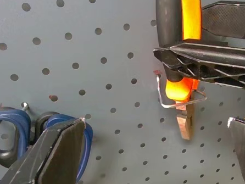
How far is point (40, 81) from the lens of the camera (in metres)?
0.185

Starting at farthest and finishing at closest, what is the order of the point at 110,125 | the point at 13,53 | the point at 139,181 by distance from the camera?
1. the point at 139,181
2. the point at 110,125
3. the point at 13,53

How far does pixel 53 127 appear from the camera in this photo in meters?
0.087

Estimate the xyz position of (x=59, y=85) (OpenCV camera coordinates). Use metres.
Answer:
(-0.053, -0.005, 0.189)

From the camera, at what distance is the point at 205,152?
0.259 metres

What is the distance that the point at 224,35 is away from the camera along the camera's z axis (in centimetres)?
18.1

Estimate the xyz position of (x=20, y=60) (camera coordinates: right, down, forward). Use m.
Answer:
(-0.079, -0.024, 0.177)

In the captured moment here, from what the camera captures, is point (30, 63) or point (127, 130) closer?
point (30, 63)

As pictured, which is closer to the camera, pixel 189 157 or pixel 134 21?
pixel 134 21

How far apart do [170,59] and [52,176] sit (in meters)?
0.113

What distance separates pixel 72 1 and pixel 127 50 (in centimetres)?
5.7

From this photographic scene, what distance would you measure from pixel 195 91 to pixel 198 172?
0.423 feet

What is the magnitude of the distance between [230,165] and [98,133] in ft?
0.633

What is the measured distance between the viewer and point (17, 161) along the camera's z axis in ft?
0.229

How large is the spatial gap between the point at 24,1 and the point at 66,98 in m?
0.080

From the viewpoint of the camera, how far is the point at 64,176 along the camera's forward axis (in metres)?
0.077

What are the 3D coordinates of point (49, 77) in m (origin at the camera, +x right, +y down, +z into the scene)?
(-0.060, -0.012, 0.185)

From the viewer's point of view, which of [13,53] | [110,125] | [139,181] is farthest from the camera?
[139,181]

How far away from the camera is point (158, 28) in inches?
6.28

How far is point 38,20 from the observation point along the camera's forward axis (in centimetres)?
17.1

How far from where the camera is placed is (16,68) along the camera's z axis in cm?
17.8

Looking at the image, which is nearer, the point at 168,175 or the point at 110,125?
the point at 110,125

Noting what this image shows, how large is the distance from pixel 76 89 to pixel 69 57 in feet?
0.092
